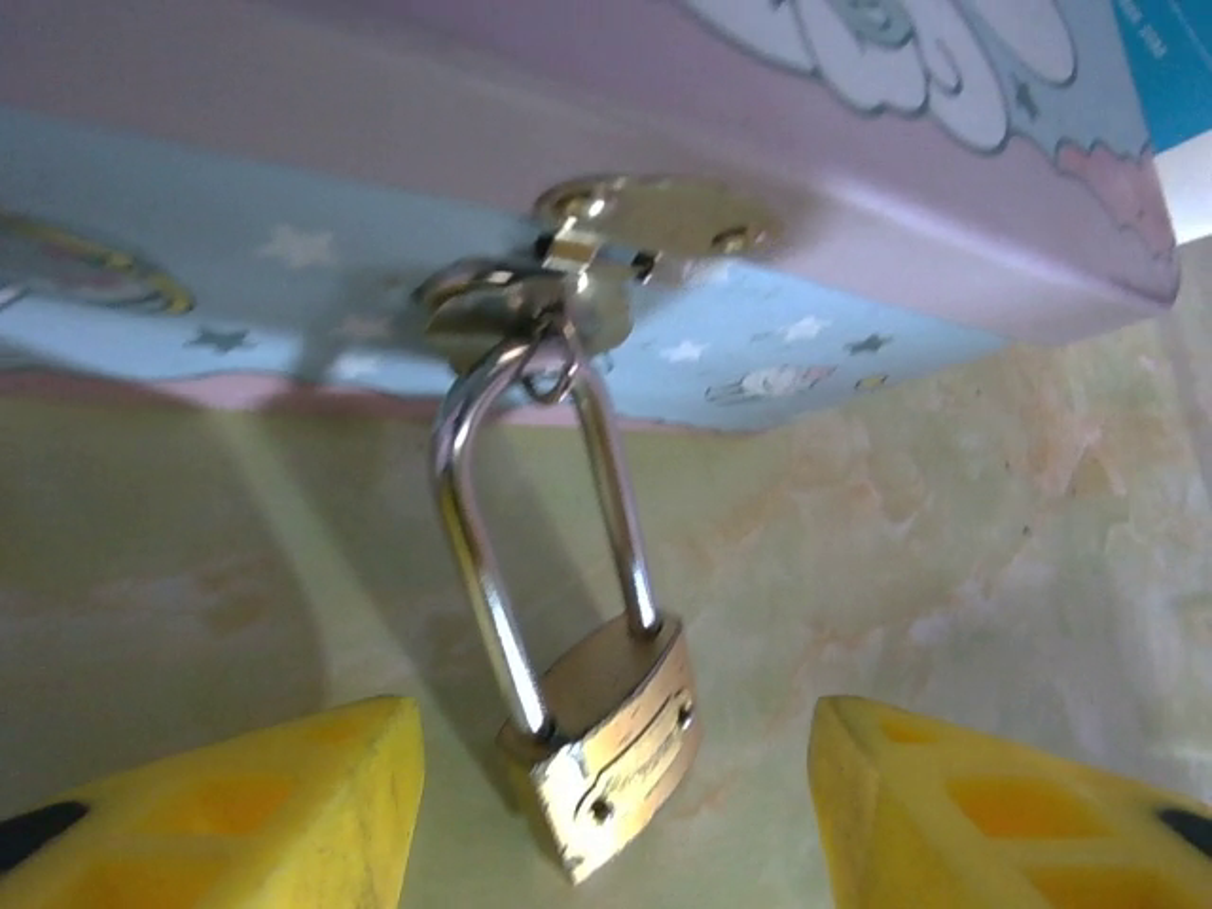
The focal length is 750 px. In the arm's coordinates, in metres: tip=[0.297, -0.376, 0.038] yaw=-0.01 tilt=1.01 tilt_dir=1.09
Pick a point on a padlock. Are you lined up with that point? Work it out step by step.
Padlock: at (605, 758)
Spot straight below the gripper: (613, 686)
Gap right in the picture ≈ 0.000 m
Gap up in the picture ≈ -0.008 m
Picture right, in the arm's axes = (cos(yaw), sin(yaw)) = (cos(-0.01), sin(-0.01)) = (1.000, -0.010)
Picture up, in the arm's axes = (-sin(yaw), cos(yaw)) = (0.010, 1.000)
Move = gap right × picture right + gap up × picture up = 0.000 × (1.000, -0.010) + (-0.008) × (0.010, 1.000) = (0.000, -0.008) m
New position = tip + move = (0.297, -0.376) + (0.000, -0.008) = (0.297, -0.384) m
Distance to move = √(0.000² + (-0.008)²) = 0.008 m
Lined up (within 0.02 m)? 0.008 < 0.02, so yes
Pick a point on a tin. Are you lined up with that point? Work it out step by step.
Tin: at (228, 285)
Spot straight below the gripper: (613, 686)
Gap right in the picture ≈ -0.054 m
Gap up in the picture ≈ 0.030 m
Picture right, in the arm's axes = (cos(yaw), sin(yaw)) = (cos(-0.01), sin(-0.01)) = (1.000, -0.010)
Picture up, in the arm's axes = (-sin(yaw), cos(yaw)) = (0.010, 1.000)
Move = gap right × picture right + gap up × picture up = -0.054 × (1.000, -0.010) + 0.030 × (0.010, 1.000) = (-0.054, 0.031) m
New position = tip + move = (0.297, -0.376) + (-0.054, 0.031) = (0.243, -0.345) m
Distance to move = √((-0.054)² + 0.031²) = 0.062 m
Lined up (within 0.02 m)? 0.062 ≥ 0.02, so no
